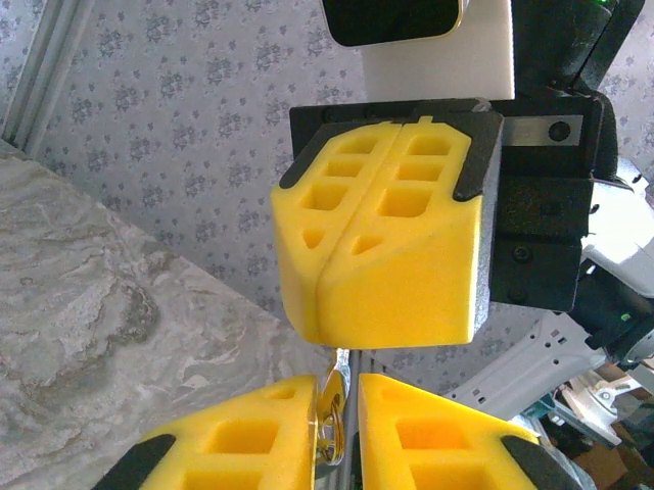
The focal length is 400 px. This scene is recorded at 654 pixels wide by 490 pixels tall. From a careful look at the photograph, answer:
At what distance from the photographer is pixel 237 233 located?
749mm

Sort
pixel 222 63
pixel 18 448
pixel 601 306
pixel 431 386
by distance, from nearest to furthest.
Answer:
1. pixel 18 448
2. pixel 601 306
3. pixel 222 63
4. pixel 431 386

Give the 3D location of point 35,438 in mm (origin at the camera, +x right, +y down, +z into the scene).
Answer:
(-262, 171, 351)

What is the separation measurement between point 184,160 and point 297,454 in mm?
725

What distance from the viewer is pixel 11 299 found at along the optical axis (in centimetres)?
44.2

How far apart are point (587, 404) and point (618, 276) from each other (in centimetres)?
109.0

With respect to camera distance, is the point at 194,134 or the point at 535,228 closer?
the point at 535,228

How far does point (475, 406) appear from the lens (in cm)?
43.1

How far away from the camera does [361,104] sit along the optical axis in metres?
0.13

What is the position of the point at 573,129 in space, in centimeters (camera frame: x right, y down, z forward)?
(7.3, -3.5, 12.1)

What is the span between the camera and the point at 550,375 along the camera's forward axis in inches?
15.89

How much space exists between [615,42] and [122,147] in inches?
29.15

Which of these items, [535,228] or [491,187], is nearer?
[491,187]

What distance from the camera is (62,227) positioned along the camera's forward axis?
58.2 centimetres

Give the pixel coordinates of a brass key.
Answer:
(337, 419)

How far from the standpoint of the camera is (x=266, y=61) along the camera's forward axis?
0.65m

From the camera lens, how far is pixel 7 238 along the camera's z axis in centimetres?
50.7

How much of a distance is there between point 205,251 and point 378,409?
73.9 centimetres
